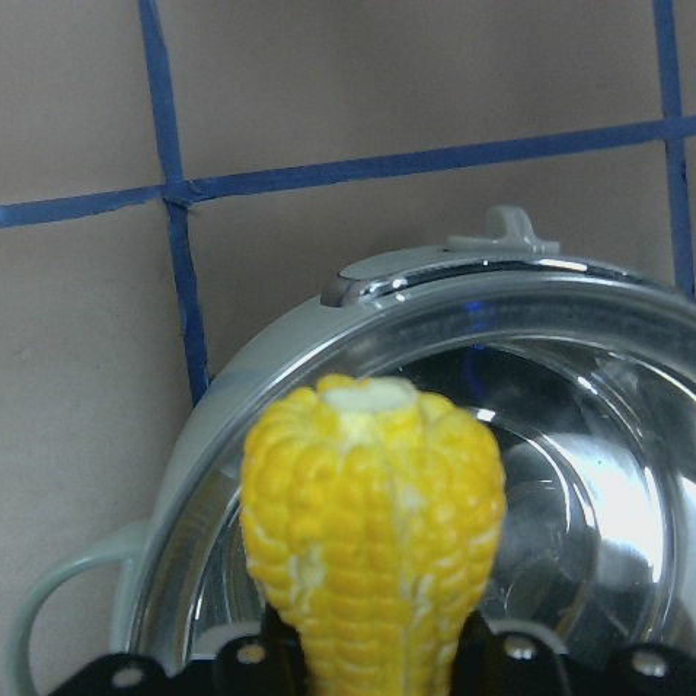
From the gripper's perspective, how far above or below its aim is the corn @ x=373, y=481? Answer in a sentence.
The up/down offset of the corn from the tool axis, in the end effector's frame, is 38 mm up.
